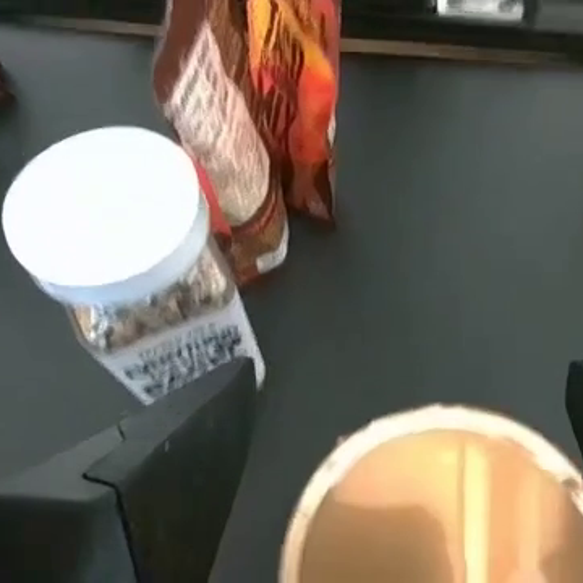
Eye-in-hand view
How far apart, point to point, are the white lid @ (104, 212) and the brown sachet @ (201, 73)? Give it in inches.
2.3 inches
I'd like to know the width of the white lid @ (104, 212). Give it in inches.
1.7 inches
